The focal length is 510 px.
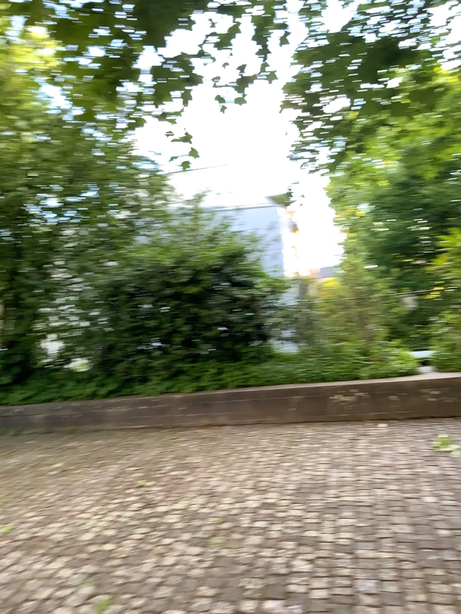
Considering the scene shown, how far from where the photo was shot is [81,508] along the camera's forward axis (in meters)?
3.46

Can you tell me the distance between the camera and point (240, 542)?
282 centimetres

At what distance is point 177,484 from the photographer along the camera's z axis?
3828mm

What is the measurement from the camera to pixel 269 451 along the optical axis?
15.0ft

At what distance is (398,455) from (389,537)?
143cm

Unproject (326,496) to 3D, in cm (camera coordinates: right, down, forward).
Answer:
(64, 129, 336)

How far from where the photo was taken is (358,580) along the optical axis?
2.36m

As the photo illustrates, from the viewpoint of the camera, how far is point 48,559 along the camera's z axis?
2783 millimetres

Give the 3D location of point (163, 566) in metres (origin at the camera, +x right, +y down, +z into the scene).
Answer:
(-0.34, 1.36, 2.62)

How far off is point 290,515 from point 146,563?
92 cm

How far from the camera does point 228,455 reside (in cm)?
453

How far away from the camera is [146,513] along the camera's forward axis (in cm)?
330

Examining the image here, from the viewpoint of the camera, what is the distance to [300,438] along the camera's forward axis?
4957 millimetres

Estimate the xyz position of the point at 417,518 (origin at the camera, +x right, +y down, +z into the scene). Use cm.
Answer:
(107, 124, 292)
